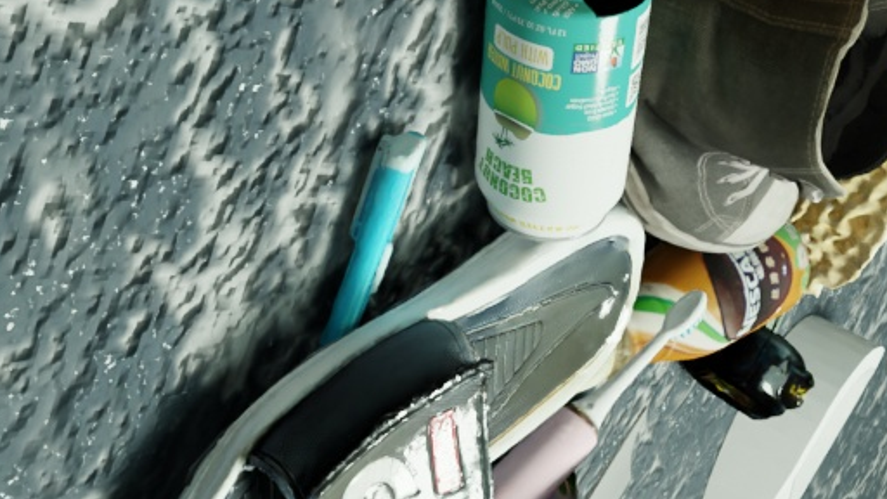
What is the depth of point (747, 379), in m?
0.871
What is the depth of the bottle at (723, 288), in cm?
75.9
